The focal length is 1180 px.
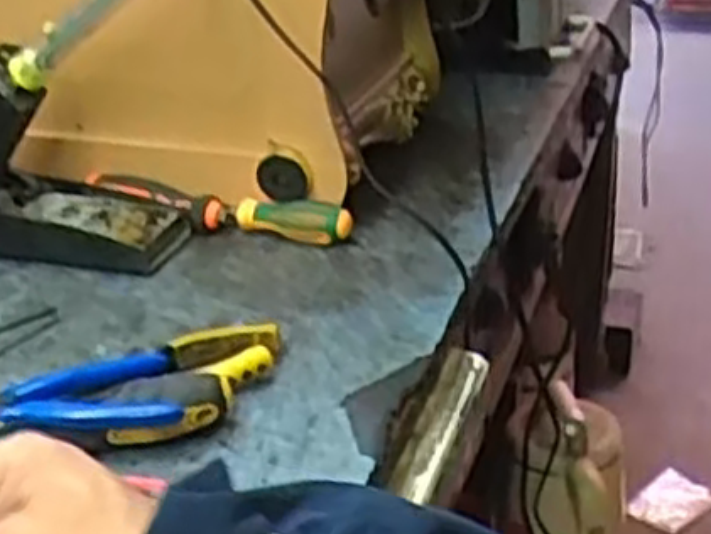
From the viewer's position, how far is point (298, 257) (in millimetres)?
823

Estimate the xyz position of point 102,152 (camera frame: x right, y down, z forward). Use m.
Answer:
(-0.192, -0.087, 0.902)

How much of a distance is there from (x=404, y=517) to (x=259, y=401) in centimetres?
20.5

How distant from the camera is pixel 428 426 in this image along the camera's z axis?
2.258 feet

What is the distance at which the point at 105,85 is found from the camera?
3.015 feet

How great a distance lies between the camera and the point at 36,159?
35.79 inches

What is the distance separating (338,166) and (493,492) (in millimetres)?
866

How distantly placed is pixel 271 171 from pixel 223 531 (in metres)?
0.451

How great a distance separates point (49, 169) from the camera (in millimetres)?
912

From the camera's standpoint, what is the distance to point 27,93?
80.7 cm

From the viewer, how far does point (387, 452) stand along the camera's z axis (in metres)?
0.632

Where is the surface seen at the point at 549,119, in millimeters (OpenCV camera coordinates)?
(177, -135, 1070)

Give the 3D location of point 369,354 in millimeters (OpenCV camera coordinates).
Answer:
(8, 52, 706)

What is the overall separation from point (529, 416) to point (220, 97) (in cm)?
82.7

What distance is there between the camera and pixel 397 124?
98.1 cm

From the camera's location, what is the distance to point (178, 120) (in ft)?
3.095

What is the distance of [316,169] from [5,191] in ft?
0.753

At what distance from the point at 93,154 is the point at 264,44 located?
0.161 m
